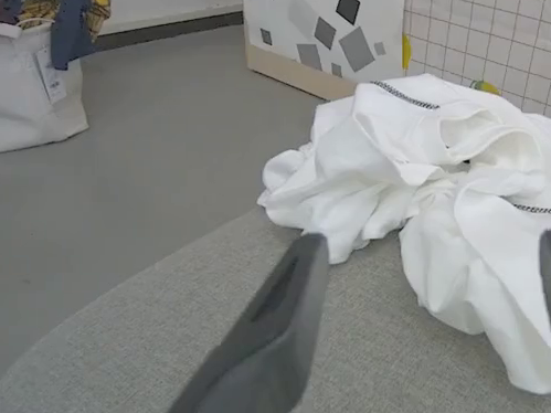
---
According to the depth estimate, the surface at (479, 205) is 0.27 m from the camera.
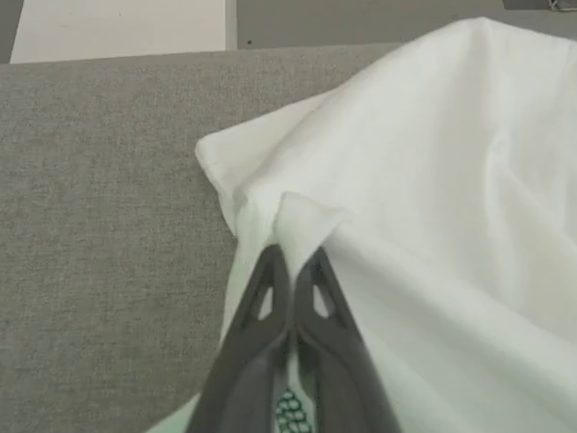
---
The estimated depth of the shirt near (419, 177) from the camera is 0.19 m.
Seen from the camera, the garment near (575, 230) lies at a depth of 0.17 m.
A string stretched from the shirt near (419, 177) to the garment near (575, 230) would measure 0.06 m.
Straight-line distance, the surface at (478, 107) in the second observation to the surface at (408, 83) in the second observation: 0.03 m.
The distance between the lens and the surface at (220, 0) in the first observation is 2.00 m.
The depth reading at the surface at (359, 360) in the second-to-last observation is 0.27 m.
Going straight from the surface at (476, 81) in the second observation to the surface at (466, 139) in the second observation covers 0.03 m.
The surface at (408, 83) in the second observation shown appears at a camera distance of 0.20 m.
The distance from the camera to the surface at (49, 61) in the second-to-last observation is 1.25 m.
